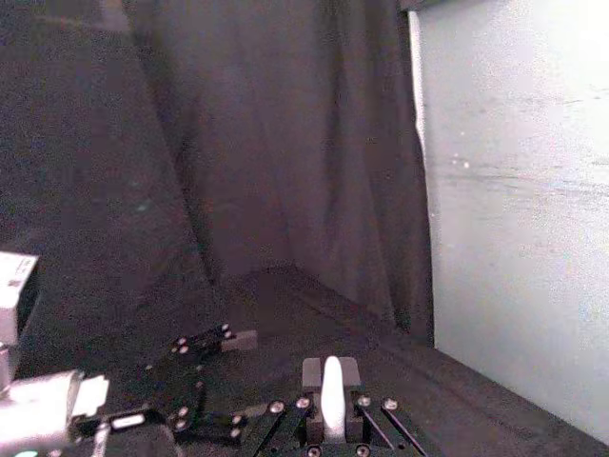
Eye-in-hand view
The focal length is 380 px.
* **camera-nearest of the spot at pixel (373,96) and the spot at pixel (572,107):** The spot at pixel (572,107).
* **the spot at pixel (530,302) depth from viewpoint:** 26.9 in.
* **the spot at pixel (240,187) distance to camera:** 30.3 in.
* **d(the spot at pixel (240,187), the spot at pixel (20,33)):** 16.5 in.
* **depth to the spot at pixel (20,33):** 22.2 in.
